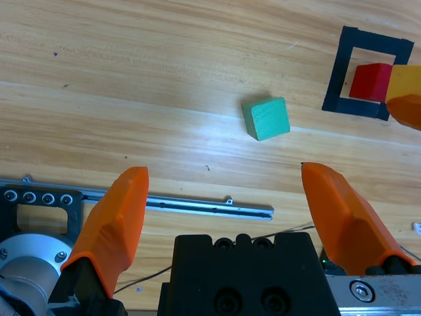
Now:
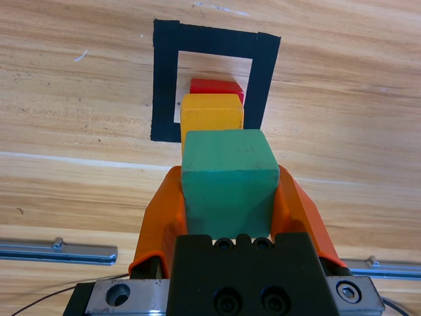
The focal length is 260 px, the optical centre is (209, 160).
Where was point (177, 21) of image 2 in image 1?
[357, 28]
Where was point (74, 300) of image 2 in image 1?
on the gripper
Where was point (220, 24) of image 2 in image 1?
[380, 32]
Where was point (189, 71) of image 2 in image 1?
[356, 61]
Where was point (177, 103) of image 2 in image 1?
[345, 83]
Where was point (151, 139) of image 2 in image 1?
[322, 109]
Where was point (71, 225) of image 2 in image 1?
[242, 183]
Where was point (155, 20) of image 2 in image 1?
[344, 26]
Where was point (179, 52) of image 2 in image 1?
[353, 47]
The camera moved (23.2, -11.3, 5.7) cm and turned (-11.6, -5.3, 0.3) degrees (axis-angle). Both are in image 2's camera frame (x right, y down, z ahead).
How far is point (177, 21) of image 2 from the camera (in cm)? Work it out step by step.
Same point in image 1: (357, 28)
Lens distortion: small
With the camera's turn undone = (357, 28) rotated by (11.6, 5.3, -0.3) degrees = (415, -60)
Disparity in x = 415 - 177 = 238 px
Pixels from centre = 415 - 209 = 206 px
Depth = (focal length · move right - pixels from centre · move ahead) / disparity = (260 · 23.2 - 206 · 5.7) / 238 = (6032 - 1174.2) / 238 = 4857.8 / 238 = 20.4 cm
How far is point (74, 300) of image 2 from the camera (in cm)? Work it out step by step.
Same point in image 1: it moves with the camera, so can't triangulate
Estimated depth ≈ 7.3 cm
